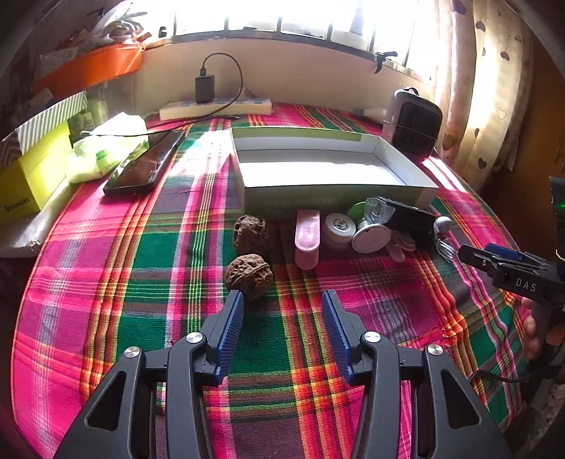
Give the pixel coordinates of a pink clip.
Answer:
(307, 237)

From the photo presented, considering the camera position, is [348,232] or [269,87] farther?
[269,87]

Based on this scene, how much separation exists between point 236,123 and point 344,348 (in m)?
0.411

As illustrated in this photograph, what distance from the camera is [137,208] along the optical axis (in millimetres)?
188

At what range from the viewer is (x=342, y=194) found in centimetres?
18.9

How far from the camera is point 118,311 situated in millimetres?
117

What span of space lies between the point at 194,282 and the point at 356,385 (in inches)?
4.84

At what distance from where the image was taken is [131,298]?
0.413 ft

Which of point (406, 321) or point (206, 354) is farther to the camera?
point (406, 321)

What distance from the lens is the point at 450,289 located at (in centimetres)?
16.2

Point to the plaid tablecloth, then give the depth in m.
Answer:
[159, 254], 0.155 m

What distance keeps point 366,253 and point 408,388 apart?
118 millimetres

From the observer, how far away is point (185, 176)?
0.761ft

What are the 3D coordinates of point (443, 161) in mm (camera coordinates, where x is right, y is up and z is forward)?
(438, 214, 445)

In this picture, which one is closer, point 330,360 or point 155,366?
point 155,366

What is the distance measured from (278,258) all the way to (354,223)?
7.0 centimetres

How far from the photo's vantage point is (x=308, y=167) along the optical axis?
0.870 feet

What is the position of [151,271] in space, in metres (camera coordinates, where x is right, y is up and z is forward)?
(-0.100, -0.024, 0.144)

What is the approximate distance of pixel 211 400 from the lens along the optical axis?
0.304 ft

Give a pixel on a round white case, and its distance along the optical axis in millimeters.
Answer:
[340,226], 172 millimeters
